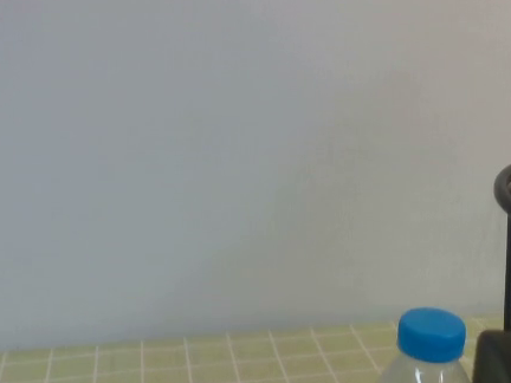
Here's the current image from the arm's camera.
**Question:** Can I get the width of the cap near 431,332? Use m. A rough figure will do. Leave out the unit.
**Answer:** 0.03

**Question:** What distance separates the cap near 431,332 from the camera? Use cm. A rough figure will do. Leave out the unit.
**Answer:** 34

